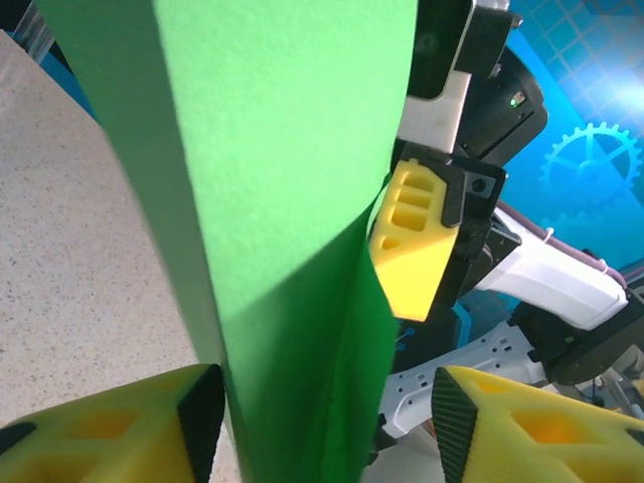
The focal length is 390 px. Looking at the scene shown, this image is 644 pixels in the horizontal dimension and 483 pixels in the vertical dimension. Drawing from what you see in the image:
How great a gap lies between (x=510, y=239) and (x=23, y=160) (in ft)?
1.888

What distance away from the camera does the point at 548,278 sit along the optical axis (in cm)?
34.1

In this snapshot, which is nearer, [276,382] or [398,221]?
[276,382]

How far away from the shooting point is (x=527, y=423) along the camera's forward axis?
0.229 ft

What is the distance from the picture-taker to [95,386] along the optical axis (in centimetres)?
39.5

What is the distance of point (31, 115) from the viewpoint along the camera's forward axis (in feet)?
1.839

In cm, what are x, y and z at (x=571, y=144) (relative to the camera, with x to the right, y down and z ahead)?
(40.9, -15.9, 63.7)

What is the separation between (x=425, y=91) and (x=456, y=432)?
0.128 m

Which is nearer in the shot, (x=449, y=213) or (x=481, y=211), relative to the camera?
(x=449, y=213)

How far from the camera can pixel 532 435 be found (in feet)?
0.231

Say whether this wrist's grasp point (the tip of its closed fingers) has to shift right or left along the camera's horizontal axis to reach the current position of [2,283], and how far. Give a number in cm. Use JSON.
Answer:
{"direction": "left", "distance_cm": 32.1}

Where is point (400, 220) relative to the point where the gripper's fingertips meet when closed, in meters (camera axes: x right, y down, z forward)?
(0.024, -0.041, 0.033)

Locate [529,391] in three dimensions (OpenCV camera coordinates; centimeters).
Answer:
(4.0, 2.9, 7.4)

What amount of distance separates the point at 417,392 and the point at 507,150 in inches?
12.73

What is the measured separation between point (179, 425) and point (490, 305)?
777 mm

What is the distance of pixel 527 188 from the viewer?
68.1cm

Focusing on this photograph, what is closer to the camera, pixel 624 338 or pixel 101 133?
pixel 624 338

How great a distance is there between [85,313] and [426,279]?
43.9 cm

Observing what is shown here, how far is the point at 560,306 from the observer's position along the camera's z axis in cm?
36.7

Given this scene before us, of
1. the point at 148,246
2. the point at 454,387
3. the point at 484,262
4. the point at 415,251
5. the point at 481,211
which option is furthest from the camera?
the point at 148,246

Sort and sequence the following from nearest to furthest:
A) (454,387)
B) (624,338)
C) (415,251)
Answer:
(454,387)
(415,251)
(624,338)

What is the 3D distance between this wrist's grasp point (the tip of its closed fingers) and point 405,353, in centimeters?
78.9

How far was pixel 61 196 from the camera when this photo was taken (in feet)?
1.676

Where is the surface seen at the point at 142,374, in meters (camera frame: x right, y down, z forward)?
(-0.204, 0.152, 0.443)

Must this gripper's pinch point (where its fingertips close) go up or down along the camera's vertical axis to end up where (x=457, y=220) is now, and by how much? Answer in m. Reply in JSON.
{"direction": "up", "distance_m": 0.041}

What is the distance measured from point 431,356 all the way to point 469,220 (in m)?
0.706

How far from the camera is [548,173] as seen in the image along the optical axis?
2.175 feet
